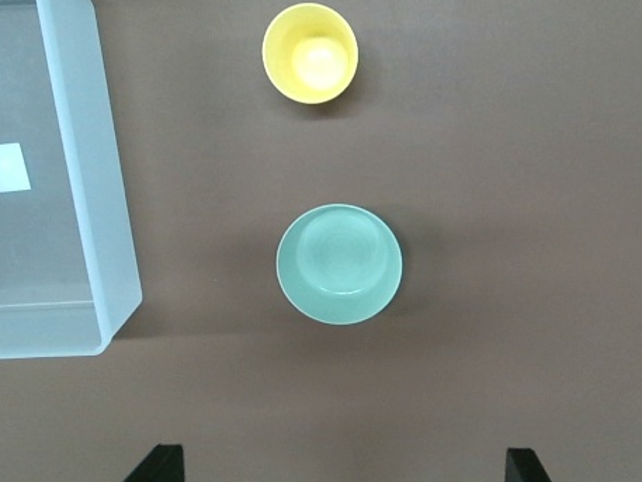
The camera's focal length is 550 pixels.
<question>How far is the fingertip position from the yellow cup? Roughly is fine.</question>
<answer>43 centimetres</answer>
